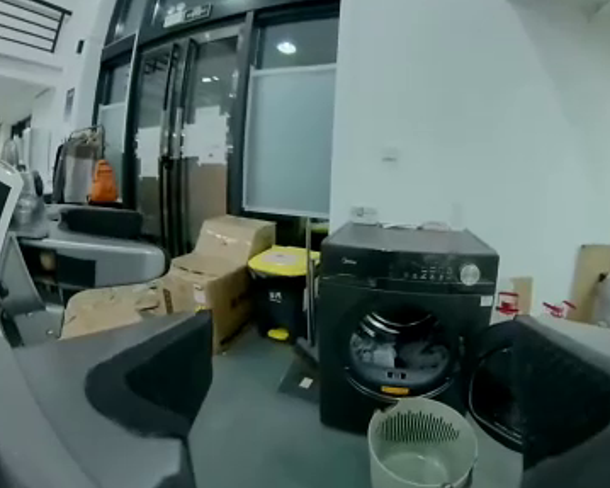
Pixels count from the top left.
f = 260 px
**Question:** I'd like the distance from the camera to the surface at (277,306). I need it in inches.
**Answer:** Roughly 65.9 in.

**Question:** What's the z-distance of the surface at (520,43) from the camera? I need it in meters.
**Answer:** Roughly 0.947 m.

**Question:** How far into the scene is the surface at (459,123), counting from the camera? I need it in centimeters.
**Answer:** Roughly 125.3 cm.

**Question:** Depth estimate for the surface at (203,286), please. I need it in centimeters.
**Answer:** Roughly 145.0 cm.

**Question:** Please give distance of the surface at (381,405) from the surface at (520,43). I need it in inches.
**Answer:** Roughly 85.6 in.

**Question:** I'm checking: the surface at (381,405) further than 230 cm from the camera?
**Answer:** Nope.

